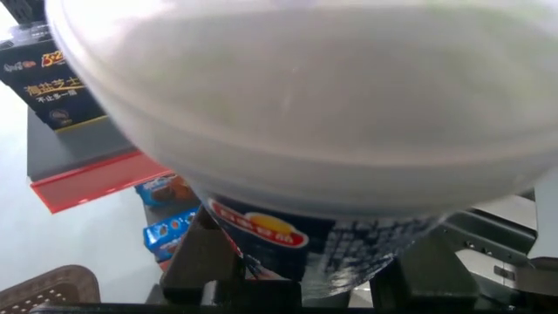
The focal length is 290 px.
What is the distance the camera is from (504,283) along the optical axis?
1.170 ft

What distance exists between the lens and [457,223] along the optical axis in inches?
16.29

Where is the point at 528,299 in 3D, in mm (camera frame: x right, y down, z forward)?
(313, 175, 356)

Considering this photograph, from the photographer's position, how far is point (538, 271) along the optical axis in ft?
1.20

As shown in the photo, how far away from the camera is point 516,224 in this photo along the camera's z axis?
0.39m

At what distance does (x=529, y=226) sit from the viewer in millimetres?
389

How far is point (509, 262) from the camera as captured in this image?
15.00 inches

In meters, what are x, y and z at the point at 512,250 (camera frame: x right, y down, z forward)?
(0.323, 0.125, 0.392)

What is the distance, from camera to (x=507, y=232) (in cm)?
39.3

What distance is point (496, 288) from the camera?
0.36 m

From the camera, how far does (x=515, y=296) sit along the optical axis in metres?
0.36
